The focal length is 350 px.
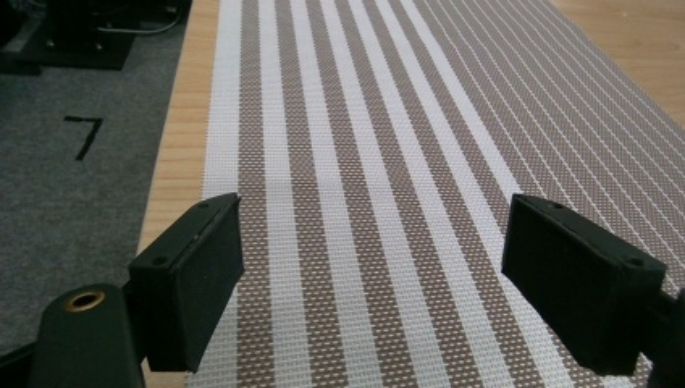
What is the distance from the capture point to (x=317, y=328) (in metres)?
0.119

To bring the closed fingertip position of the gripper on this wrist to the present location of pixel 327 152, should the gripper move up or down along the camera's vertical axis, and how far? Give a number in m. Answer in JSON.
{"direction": "up", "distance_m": 0.027}

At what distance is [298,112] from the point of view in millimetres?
183

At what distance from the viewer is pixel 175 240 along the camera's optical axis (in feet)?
0.235

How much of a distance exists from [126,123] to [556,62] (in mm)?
1094

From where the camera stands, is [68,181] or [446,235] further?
[68,181]

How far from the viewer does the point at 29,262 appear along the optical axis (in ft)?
2.418

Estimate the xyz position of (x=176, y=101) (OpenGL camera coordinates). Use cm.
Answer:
(-8.3, 4.7, -17.4)

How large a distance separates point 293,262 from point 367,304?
32mm

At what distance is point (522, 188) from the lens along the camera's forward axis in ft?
0.575

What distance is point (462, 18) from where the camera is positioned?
0.924 feet

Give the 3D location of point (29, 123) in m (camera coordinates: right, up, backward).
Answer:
(-0.866, 0.195, -0.963)

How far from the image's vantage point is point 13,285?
27.82 inches

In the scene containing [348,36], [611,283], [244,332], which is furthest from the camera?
[348,36]

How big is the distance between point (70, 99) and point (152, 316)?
4.212ft

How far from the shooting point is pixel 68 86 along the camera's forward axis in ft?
3.513

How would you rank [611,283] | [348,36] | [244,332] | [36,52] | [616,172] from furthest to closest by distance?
[36,52], [348,36], [616,172], [244,332], [611,283]

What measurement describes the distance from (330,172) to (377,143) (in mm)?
33

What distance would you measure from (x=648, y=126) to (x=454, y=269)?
19.5 centimetres

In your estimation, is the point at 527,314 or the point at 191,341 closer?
the point at 191,341

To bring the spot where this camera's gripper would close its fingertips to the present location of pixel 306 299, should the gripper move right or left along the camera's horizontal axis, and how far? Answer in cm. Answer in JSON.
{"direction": "left", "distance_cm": 2.3}

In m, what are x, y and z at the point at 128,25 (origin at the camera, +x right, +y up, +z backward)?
(-0.799, 0.631, -1.297)

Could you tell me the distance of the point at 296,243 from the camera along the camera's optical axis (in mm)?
137

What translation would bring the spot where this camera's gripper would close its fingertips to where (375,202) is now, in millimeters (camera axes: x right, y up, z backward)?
(5, 4, -42)

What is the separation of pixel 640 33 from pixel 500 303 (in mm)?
346

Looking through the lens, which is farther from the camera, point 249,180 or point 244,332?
point 249,180

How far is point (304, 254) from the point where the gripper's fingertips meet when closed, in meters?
0.036
